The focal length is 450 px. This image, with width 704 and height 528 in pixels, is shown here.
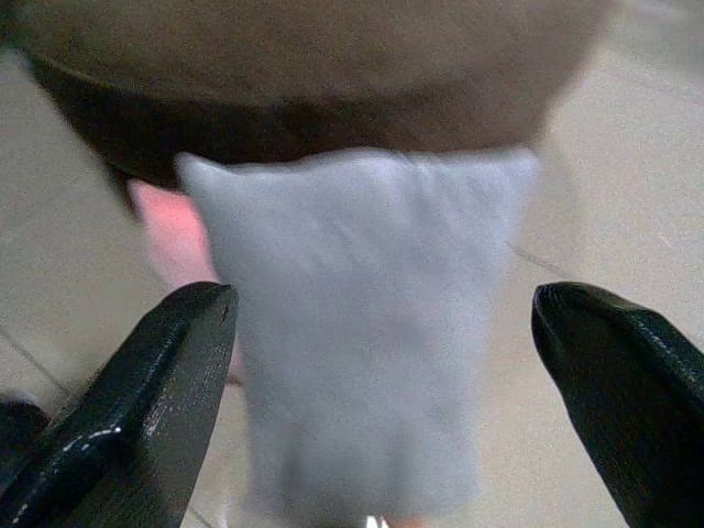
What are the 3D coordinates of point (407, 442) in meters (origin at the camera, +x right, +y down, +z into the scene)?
(0.049, 0.154, 0.375)

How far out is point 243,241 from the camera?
33.6 centimetres

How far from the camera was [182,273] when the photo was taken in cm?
45.8

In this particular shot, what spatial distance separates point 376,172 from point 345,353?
14.3 cm

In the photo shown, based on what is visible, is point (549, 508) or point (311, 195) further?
point (549, 508)

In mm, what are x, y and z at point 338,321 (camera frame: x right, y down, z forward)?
(-9, 47, 339)

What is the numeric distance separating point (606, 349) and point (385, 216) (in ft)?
0.866

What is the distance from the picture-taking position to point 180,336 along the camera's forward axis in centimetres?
7.2

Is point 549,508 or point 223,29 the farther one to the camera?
point 549,508

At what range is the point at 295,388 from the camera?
36.2cm

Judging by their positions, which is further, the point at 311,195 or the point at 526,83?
the point at 526,83

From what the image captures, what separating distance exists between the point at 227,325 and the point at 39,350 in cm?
67.8

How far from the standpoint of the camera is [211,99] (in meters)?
0.383

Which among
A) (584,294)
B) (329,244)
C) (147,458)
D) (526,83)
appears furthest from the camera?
(526,83)

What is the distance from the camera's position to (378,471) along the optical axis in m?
0.388

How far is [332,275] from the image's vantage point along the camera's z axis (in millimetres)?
334

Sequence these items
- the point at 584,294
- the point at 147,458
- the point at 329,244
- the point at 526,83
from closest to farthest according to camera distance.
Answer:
the point at 147,458 < the point at 584,294 < the point at 329,244 < the point at 526,83

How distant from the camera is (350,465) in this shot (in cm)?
38.5

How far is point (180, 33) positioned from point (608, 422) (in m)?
0.423

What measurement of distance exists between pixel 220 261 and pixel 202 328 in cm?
27.4

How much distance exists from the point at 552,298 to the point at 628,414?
0.030 metres

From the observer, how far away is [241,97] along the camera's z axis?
0.381 m

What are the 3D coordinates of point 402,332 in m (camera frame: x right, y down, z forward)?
(0.040, 0.055, 0.339)
